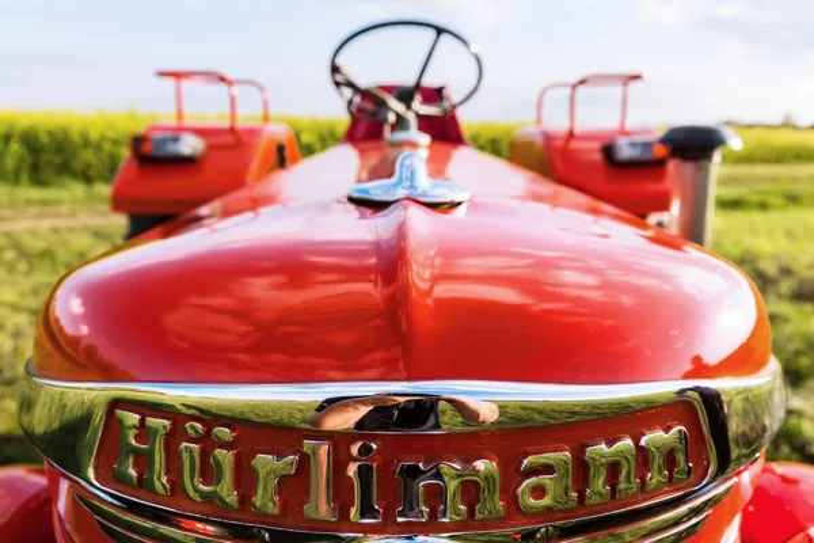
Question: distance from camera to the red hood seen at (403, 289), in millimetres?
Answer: Around 681 mm.

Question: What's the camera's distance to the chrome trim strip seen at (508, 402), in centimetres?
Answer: Around 66.5 cm.

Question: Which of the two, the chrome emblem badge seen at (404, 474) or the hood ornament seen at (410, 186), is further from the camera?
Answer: The hood ornament.

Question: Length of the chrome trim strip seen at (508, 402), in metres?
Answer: Around 0.455 m.

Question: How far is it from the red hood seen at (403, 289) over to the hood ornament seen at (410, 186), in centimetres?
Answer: Around 18.0 cm.

